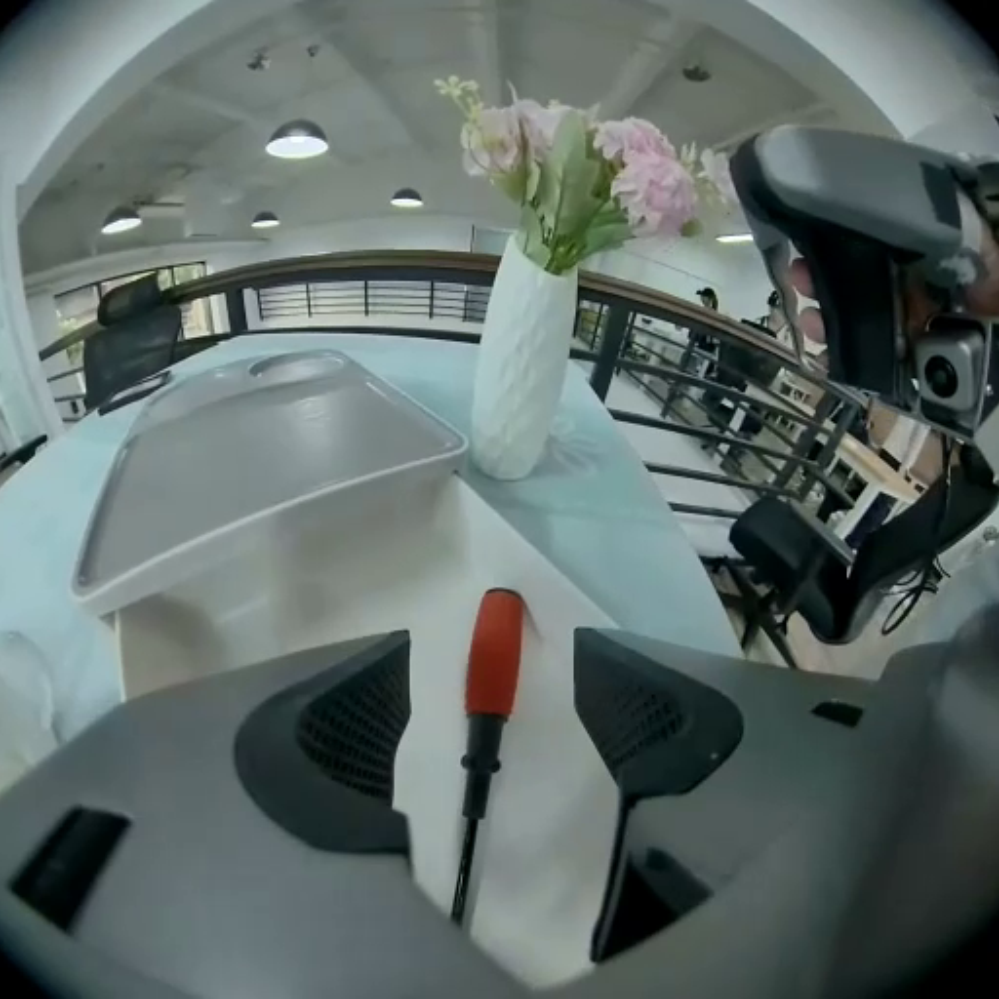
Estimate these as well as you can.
**need width of the slim white vase
In meters, please.**
0.067 m

**What is the Euclidean distance between the slim white vase @ (529, 324) and the screwdriver @ (494, 656) (meters)?**
0.203 m

**How far is the screwdriver from where the picture was taken (meters)?**
0.122 m

